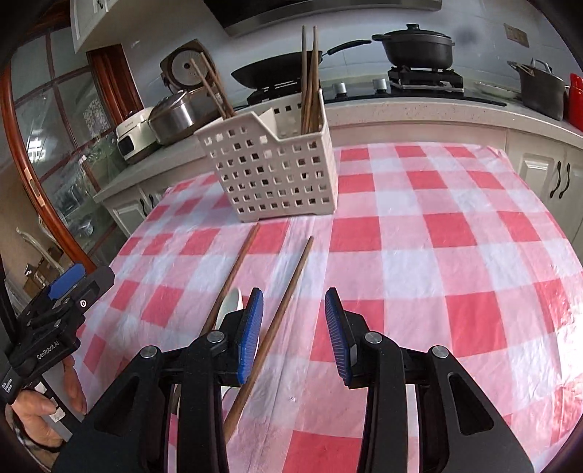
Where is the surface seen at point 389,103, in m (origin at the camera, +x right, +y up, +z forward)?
(0.186, 0.264, 0.346)

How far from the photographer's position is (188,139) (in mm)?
647

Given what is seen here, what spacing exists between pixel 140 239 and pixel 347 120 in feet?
1.631

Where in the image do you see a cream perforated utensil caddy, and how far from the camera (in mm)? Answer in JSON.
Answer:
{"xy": [277, 175], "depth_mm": 258}

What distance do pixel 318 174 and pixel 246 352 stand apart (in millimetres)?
219

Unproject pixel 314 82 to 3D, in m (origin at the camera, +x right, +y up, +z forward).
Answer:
(0.027, 0.201, 0.234)

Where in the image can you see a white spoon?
(230, 306)

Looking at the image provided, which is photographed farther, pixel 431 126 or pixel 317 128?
pixel 431 126

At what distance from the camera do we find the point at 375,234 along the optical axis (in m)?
0.238

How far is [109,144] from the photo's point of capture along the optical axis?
1.049m

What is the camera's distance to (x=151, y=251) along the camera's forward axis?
0.350 meters

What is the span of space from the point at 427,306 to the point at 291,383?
0.417ft

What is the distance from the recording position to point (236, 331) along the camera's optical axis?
0.265ft

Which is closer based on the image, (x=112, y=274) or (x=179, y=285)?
(x=112, y=274)

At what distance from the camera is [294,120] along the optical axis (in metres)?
0.277

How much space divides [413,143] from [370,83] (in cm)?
45.1

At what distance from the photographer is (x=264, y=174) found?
0.261 meters

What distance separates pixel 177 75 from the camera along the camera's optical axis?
2.504ft

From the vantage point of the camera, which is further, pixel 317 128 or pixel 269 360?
pixel 317 128
